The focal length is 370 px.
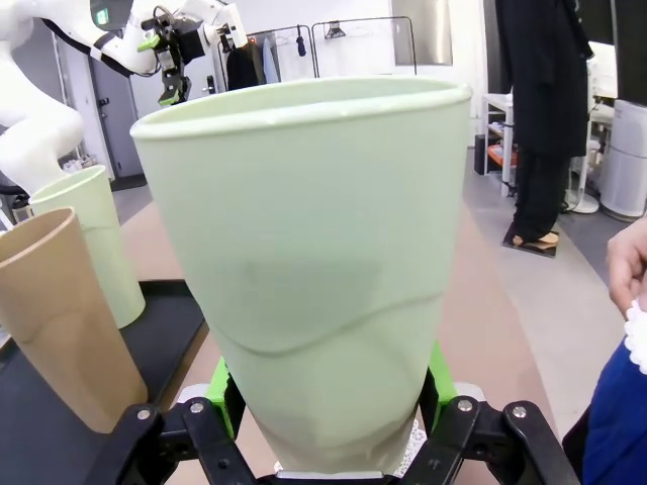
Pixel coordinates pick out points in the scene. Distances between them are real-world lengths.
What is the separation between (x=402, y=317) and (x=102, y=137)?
17.155 ft

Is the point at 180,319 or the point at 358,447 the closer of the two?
the point at 358,447

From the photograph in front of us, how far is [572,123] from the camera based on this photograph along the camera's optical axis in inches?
56.36

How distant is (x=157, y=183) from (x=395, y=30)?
152.09 inches

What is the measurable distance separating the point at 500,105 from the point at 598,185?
3.352 ft

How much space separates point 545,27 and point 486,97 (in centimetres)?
171.3

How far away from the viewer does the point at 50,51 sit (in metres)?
2.272

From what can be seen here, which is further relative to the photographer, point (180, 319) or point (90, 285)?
point (180, 319)

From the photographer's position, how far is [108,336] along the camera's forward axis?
0.693ft

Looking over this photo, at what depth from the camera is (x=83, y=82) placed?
3.566 m

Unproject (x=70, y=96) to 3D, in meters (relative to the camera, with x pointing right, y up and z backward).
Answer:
(-2.429, 1.468, -2.618)

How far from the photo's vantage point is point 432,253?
74 mm

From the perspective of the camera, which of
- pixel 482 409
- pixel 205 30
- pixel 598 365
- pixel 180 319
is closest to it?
pixel 482 409

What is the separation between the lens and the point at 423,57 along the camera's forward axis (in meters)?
3.272

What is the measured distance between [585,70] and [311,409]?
78.46 inches

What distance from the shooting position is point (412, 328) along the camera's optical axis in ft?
0.274

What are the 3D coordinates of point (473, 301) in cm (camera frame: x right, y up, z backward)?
(13.5, -4.6, -32.3)

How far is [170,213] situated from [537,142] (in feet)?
6.353

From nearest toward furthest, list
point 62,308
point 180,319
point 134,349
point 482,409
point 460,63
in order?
point 482,409, point 62,308, point 134,349, point 180,319, point 460,63

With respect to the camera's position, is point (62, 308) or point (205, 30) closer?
point (62, 308)

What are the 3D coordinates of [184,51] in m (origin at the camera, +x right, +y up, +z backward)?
(-0.224, 0.313, -0.480)

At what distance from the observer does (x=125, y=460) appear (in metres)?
0.071

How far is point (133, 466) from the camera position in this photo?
72mm
